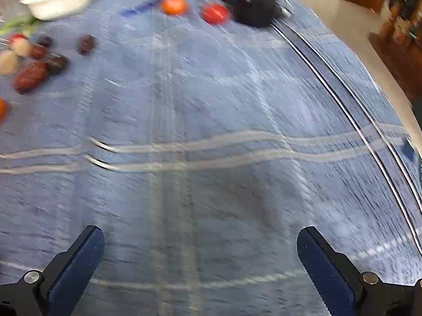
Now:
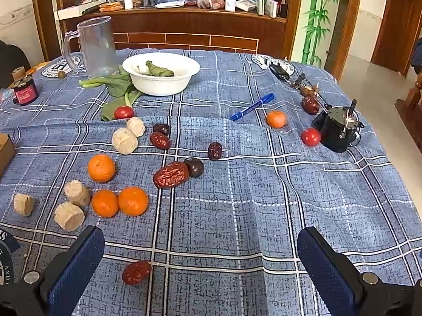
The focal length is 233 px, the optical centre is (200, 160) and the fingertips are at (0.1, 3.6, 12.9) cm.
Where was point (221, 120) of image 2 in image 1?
[104, 17]
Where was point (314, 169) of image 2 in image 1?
[210, 40]
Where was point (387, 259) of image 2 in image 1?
[339, 150]
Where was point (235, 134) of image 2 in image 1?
[116, 26]
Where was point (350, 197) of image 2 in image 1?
[269, 69]
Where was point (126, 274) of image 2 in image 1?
out of view
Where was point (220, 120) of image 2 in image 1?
[104, 17]
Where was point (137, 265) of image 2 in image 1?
out of view
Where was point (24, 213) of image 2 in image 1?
out of view
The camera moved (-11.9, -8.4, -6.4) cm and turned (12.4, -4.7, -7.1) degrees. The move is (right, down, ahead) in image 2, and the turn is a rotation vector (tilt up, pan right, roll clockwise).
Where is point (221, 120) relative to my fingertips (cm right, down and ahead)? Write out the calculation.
In image 1: (104, 17)
Lens distortion: too large to triangulate
Estimated depth ≈ 35.1 cm
Right of the camera = (x - centre x) * depth / focal length = (221 - 200) * 35.1 / 233 = 3.2 cm
Down from the camera = (y - centre y) * depth / focal length = (120 - 160) * 35.1 / 233 = -6.0 cm
From the fingertips = (right, down, depth) - fingertips = (3.2, -6.0, 35.1) - (0.1, 3.6, 12.9) = (3.1, -9.6, 22.2) cm
Between the fingers? no
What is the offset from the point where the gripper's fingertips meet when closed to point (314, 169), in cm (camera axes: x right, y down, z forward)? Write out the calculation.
In image 1: (210, 40)
Lens distortion: too large to triangulate
Estimated depth ≈ 29.3 cm
Right of the camera ≈ 15.7 cm
Down from the camera ≈ 1.3 cm
From the fingertips = (right, down, depth) - fingertips = (15.7, 1.3, 29.3) - (0.1, 3.6, 12.9) = (15.6, -2.3, 16.4) cm
Between the fingers? no
